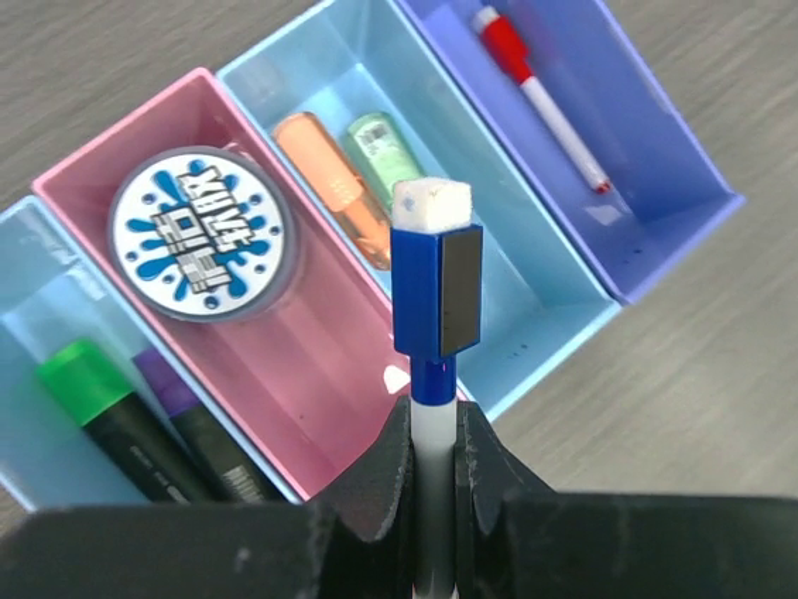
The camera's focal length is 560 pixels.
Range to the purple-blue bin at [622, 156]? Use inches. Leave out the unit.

11.2

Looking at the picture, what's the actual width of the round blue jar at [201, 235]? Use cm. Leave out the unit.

6.1

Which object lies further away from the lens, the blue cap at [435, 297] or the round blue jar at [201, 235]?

round blue jar

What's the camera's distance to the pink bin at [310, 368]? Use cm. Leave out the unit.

27.9

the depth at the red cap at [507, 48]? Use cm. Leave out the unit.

28.0

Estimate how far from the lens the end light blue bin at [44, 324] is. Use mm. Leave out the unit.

254

